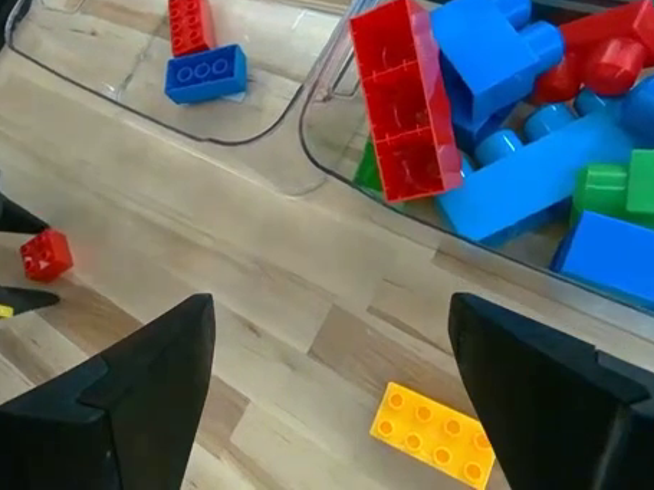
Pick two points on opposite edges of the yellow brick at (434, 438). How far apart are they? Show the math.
Real size: about 3.3 cm
Opposite edges: (423, 462), (450, 408)
Size in the image = sqrt((450 - 423)^2 + (462 - 408)^2) = 60 px
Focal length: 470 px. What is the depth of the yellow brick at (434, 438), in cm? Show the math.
Depth = focal length * real size / size in the image = 470 * 3.3 / 60 = 25.9 cm
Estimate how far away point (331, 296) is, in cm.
31.6
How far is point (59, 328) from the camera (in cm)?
37.8
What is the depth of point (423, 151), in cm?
23.4
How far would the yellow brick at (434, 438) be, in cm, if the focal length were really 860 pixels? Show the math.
Depth = focal length * real size / size in the image = 860 * 3.3 / 60 = 47.3 cm
